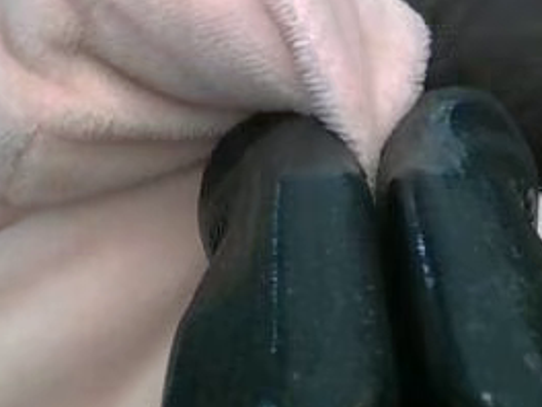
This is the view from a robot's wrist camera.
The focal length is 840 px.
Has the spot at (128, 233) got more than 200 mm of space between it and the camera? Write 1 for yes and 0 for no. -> 0
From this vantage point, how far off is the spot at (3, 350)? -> 119 mm
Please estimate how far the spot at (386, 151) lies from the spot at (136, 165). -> 34 mm
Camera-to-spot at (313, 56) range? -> 85 mm
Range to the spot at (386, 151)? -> 86 mm
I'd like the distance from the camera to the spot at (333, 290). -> 64 mm
